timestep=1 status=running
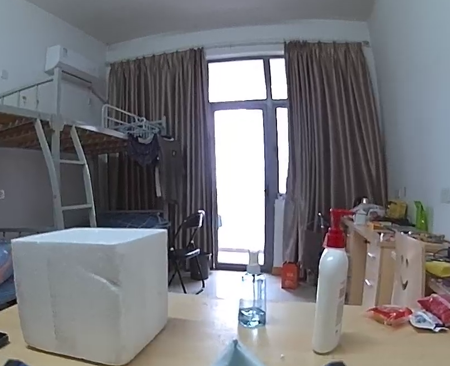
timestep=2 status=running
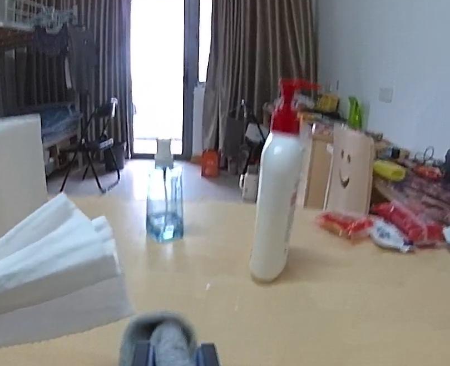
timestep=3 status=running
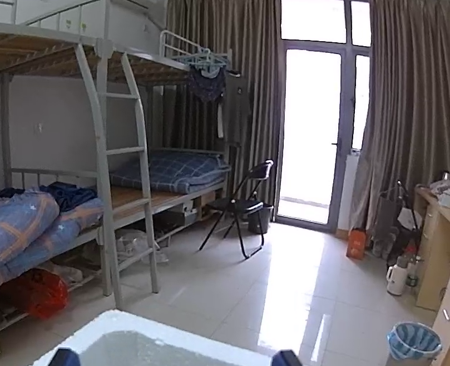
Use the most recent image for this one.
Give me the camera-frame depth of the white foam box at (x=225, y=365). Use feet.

About 0.6 ft

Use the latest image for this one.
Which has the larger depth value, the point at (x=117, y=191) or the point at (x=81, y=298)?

The point at (x=117, y=191)

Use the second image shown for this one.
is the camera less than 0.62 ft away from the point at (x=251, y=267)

No

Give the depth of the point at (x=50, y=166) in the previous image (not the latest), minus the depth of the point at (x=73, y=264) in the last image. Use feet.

3.0 ft

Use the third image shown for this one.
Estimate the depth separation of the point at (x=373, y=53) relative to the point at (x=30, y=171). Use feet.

About 3.2 ft

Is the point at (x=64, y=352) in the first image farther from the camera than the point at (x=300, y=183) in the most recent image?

No

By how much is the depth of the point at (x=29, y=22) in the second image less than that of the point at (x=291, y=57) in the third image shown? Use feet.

3.9 ft

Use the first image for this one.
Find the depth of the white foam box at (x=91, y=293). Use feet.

About 1.2 ft

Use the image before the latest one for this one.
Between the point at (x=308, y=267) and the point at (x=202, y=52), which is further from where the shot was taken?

The point at (x=202, y=52)

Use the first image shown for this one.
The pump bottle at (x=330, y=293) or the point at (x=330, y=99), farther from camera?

The point at (x=330, y=99)

